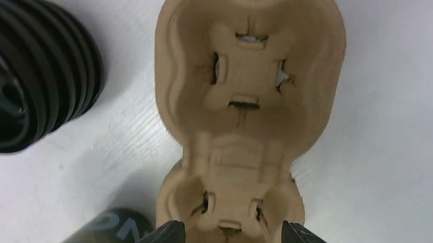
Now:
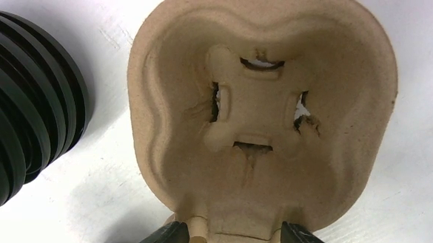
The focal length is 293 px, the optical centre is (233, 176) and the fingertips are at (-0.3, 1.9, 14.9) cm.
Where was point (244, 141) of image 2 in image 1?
[237, 100]
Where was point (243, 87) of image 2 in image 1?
[237, 56]
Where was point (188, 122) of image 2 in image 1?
[196, 76]
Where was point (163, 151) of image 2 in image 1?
[178, 95]
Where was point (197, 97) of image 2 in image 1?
[203, 60]
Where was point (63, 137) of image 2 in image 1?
[84, 95]
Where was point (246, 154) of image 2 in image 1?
[239, 111]
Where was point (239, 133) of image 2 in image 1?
[233, 93]
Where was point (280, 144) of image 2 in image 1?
[265, 102]
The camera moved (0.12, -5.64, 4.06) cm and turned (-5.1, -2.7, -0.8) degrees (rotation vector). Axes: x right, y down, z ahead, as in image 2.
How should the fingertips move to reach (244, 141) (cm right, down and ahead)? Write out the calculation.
Same point in image 1: (237, 100)
Lens distortion: small
With the camera's turn undone = (237, 100) rotated by (5.1, 2.7, 0.8) degrees = (252, 71)
Parallax in y = 71 - 141 = -70 px
Pixels from centre = 71 - 176 = -105 px
Depth = (focal length × move down - pixels from centre × move ahead) / parallax = (293 × (-5.64) - (-105) × 4.06) / (-70) = (-1652.52 - (-426.3)) / (-70) = -1226.22 / (-70) = 17.5 cm
Right of the camera = (x - centre x) × depth / focal length = (244 - 233) × 17.5 / 293 = 0.7 cm
Down from the camera = (y - centre y) × depth / focal length = (141 - 176) × 17.5 / 293 = -2.1 cm
From the fingertips = (right, down, depth) - fingertips = (0.7, -2.1, 17.5) - (-0.3, 1.9, 14.9) = (1.0, -4.0, 2.6) cm
Between the fingers? no
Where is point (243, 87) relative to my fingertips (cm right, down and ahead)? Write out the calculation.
Same point in image 1: (237, 56)
Lens distortion: small
With the camera's turn undone = (237, 56) rotated by (5.1, 2.7, 0.8) degrees = (253, 24)
Parallax in y = 24 - 87 = -63 px
Pixels from centre = 24 - 176 = -152 px
Depth = (focal length × move down - pixels from centre × move ahead) / parallax = (293 × (-5.64) - (-152) × 4.06) / (-63) = (-1652.52 - (-617.12)) / (-63) = -1035.4 / (-63) = 16.4 cm
Right of the camera = (x - centre x) × depth / focal length = (243 - 233) × 16.4 / 293 = 0.6 cm
Down from the camera = (y - centre y) × depth / focal length = (87 - 176) × 16.4 / 293 = -5.0 cm
From the fingertips = (right, down, depth) - fingertips = (0.6, -5.0, 16.4) - (-0.3, 1.9, 14.9) = (0.9, -6.9, 1.5) cm
Between the fingers? no
